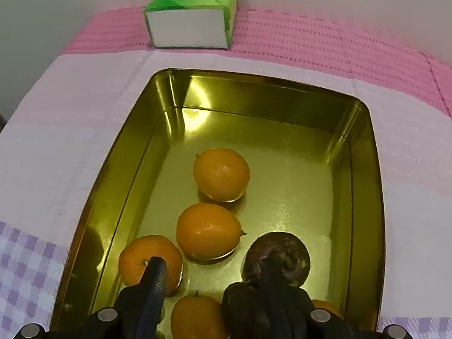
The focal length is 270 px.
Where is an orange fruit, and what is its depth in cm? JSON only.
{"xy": [222, 172], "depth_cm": 16.9}
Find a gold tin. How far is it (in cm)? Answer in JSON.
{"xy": [306, 141], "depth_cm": 21.5}
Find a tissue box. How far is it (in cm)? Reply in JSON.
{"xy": [193, 12], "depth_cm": 24.2}
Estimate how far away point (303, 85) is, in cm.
18.4
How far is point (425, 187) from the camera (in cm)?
19.0
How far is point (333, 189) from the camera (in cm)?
19.5
